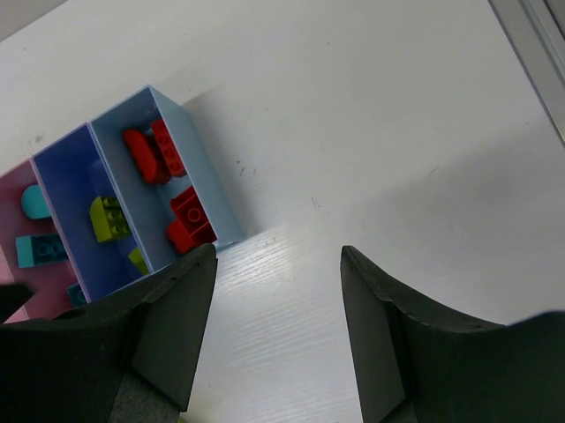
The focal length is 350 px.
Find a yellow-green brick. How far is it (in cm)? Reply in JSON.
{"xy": [110, 226], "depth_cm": 37.1}
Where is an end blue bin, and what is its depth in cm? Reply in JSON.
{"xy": [144, 202], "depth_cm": 35.6}
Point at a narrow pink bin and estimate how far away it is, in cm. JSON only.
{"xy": [49, 279], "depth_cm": 38.3}
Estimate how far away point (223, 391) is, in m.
0.374
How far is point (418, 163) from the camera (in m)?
0.343
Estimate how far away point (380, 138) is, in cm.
35.1
